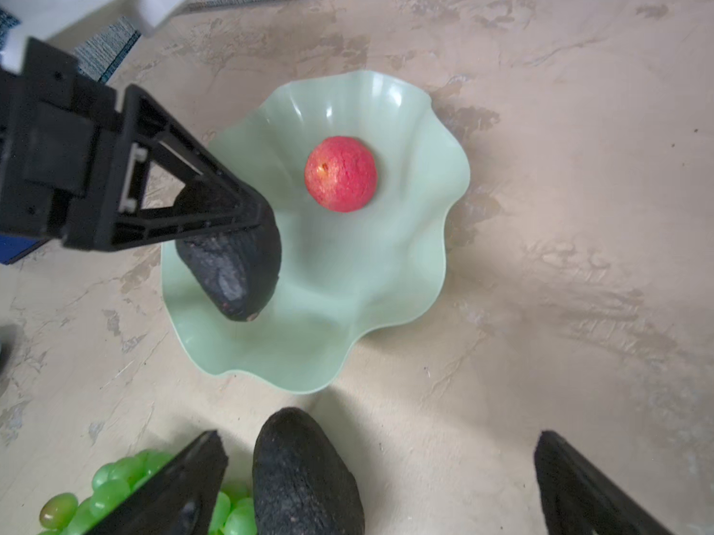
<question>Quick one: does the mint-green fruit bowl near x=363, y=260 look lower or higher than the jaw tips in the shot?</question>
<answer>Higher.</answer>
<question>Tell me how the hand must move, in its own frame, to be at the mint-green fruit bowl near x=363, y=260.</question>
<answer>Left: 1.0 cm, then down: 2.4 cm, then forward: 17.4 cm.</answer>
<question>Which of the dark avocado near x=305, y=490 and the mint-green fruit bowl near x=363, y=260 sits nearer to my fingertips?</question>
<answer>The dark avocado.</answer>
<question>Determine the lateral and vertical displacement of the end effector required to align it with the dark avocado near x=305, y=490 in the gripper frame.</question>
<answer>Left: 3.6 cm, then down: 8.2 cm.</answer>
